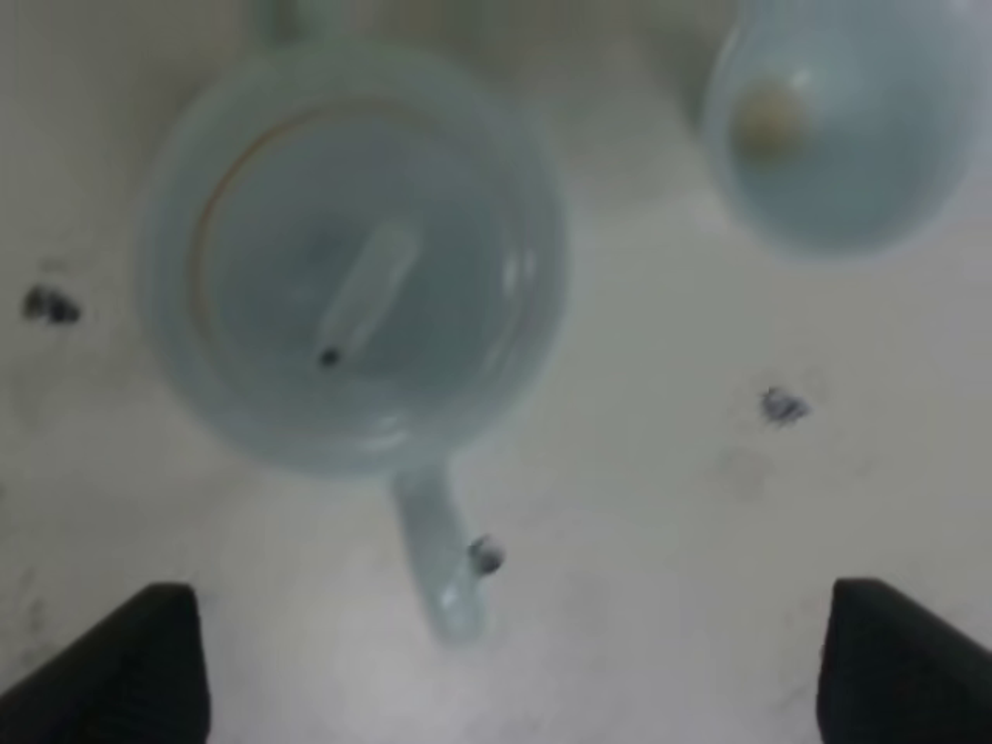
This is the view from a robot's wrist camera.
Input: Would you say the slim spout is left or right of the gripper?
Output: It's left for the slim spout.
Input: Would you say the lid is left or right of the gripper?
Output: It's left for the lid.
Input: Estimate depth: the lid. Round it.
Output: Somewhere near 13 centimeters.
Input: What's the remaining forward stroke to the slim spout? Round it.
Output: That'd be 3 centimeters.
